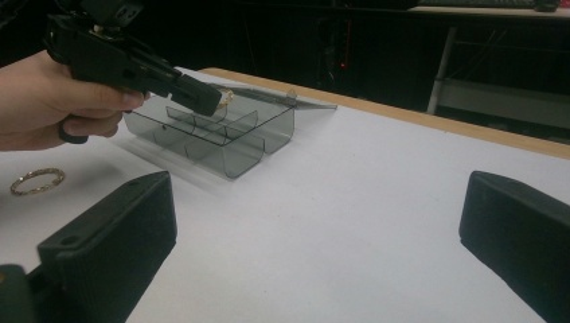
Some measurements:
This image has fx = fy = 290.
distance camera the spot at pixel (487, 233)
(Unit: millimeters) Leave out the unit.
77
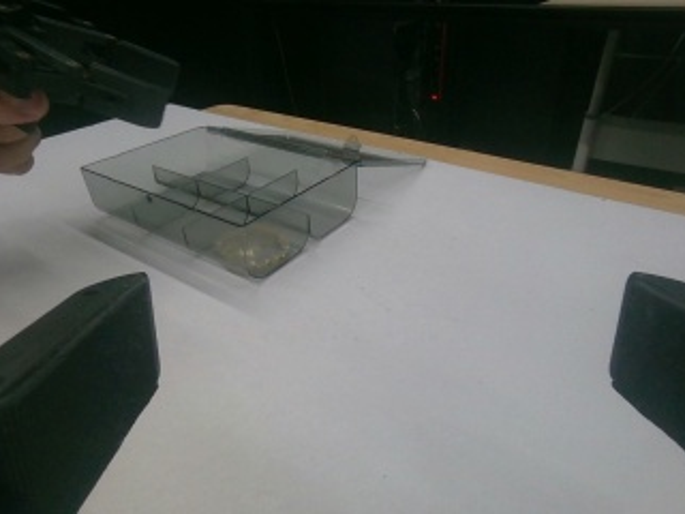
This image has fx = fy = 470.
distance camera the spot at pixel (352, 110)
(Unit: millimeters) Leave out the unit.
1859
